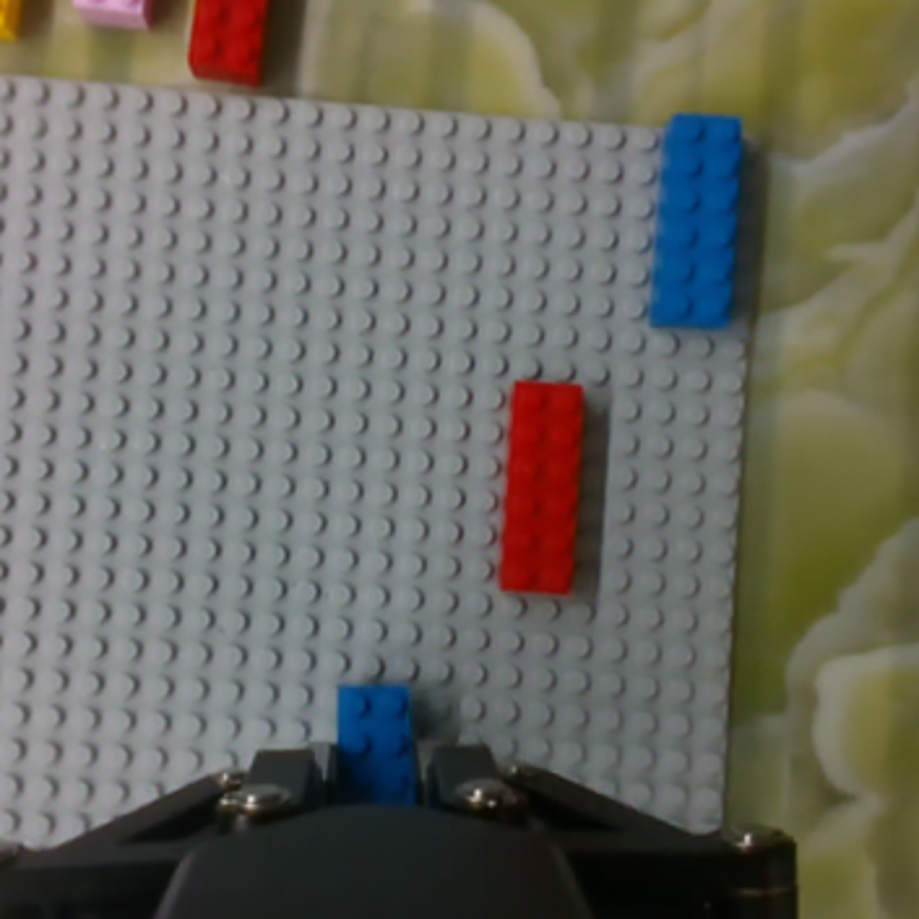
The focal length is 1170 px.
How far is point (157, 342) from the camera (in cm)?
27.2
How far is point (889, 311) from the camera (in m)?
0.279
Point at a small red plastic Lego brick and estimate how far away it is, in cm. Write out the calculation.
Location: (548, 402)
Endpoints: (535, 591), (548, 383)
Apparent size = √((548 − 535)² + (591 − 383)²) = 208 px
True size ≈ 4.7 cm
Depth = focal length × true size ÷ apparent size = 1170 × 4.7 ÷ 208 = 26.4 cm
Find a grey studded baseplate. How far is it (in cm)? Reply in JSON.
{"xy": [42, 357], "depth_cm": 27.1}
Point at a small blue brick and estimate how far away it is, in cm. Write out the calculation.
Location: (373, 706)
Endpoints: (339, 744), (412, 744)
Apparent size = 412 − 339 = 73 px
True size ≈ 1.5 cm
Depth = focal length × true size ÷ apparent size = 1170 × 1.5 ÷ 73 = 24.0 cm
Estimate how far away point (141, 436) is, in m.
0.271
